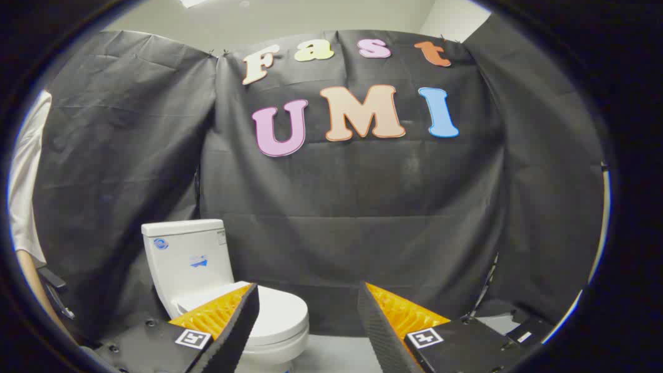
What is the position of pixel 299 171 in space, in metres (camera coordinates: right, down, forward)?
(-0.144, -0.081, 0.936)

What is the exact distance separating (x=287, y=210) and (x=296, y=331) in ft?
2.052

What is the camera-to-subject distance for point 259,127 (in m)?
0.986

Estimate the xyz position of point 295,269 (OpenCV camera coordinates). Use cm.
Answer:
(-17.1, 45.7, 90.7)

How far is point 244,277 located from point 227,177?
0.641m

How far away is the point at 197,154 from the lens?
0.986 m

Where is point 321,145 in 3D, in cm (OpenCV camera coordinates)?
(-4.4, -21.6, 91.5)

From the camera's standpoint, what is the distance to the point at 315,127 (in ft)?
3.011

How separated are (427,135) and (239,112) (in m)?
0.982

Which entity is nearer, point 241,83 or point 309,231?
point 309,231

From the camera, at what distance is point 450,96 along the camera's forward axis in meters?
0.808

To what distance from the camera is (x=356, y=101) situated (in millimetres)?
877

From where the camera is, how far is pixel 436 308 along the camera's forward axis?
2.509 ft

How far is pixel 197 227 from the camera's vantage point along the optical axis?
659 millimetres

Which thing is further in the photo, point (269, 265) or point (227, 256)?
point (269, 265)

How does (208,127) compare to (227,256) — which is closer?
(227,256)

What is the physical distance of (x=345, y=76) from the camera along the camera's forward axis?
2.942ft

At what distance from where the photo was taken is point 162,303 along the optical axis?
48.7 cm

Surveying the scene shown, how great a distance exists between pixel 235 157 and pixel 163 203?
1.572ft

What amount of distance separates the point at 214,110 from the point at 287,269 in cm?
114.4

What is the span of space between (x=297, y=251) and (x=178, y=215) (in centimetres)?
66.8
